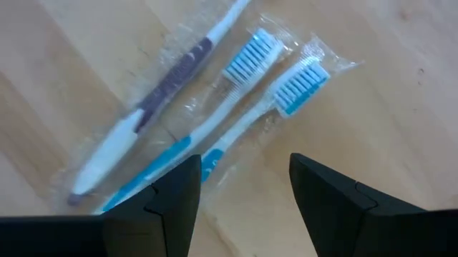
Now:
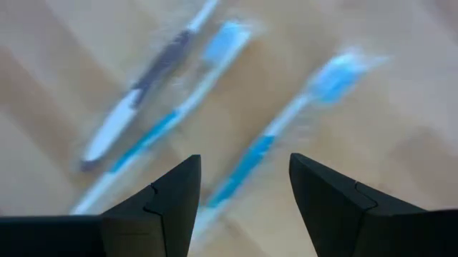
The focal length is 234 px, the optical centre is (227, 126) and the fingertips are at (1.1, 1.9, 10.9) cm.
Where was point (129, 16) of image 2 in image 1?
[135, 21]
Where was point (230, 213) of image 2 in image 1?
out of view
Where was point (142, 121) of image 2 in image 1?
[145, 149]
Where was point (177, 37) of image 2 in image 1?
[194, 47]
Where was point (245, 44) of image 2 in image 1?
[277, 58]
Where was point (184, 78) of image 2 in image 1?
[201, 98]
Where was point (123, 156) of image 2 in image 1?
[120, 191]
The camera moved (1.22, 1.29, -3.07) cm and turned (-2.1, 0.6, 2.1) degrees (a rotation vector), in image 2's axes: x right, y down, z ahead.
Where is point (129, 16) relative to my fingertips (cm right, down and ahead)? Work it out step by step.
Match in image 1: (135, 21)
Lens distortion: small
Without the rotation = (135, 21) rotated by (2.1, -0.6, -2.1) degrees = (127, 14)
Disparity in x = 127 - 129 = -2 px, too small to triangulate
Estimated depth ~ 15.2 cm
Right of the camera = (x - centre x) * depth / focal length = (129 - 227) * 15.2 / 234 = -6.4 cm
Down from the camera = (y - centre y) * depth / focal length = (16 - 126) * 15.2 / 234 = -7.1 cm
From the fingertips = (right, down, depth) - fingertips = (-6.4, -7.1, 15.2) - (1.1, 1.9, 10.9) = (-7.5, -9.0, 4.3) cm
Between the fingers? no
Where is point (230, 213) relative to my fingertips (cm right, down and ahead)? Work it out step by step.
Match in image 1: out of view, so can't triangulate
Estimated depth ~ 16.8 cm
Right of the camera ~ 0.2 cm
Down from the camera ~ 6.4 cm
From the fingertips = (right, down, depth) - fingertips = (0.2, 6.4, 16.8) - (1.1, 1.9, 10.9) = (-0.9, 4.5, 5.9) cm
Between the fingers? no
